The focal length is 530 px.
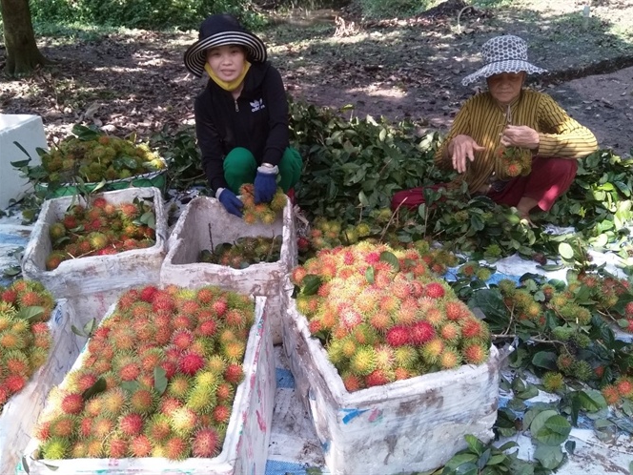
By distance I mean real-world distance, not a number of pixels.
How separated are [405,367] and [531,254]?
1346 millimetres

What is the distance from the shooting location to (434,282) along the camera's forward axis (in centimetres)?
156

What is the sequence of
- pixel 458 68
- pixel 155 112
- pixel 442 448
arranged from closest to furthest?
pixel 442 448 < pixel 155 112 < pixel 458 68

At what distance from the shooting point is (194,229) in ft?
7.52

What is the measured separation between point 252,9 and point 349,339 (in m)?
12.7

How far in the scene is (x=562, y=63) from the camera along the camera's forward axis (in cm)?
608

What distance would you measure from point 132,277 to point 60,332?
37 centimetres

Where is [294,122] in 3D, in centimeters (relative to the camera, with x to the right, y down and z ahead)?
(-14, -72, 329)

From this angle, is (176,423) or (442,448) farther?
(442,448)

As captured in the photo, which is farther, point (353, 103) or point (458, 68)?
point (458, 68)

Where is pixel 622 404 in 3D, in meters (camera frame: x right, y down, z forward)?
(0.94, 0.51, 1.62)

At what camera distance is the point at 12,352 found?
1447mm

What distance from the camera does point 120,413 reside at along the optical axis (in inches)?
49.9

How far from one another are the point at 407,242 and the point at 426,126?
86.1 inches

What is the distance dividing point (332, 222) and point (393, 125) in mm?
1670

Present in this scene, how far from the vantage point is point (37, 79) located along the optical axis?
18.7ft

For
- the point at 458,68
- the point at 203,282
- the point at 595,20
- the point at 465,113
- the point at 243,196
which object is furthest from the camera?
the point at 595,20

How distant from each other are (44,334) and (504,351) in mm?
1367

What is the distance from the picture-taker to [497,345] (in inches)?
74.3

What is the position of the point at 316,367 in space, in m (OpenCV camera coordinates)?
(0.00, 0.35, 1.43)

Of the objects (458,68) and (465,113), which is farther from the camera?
(458,68)

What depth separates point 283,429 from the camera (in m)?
1.69

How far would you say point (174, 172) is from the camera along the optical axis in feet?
10.2
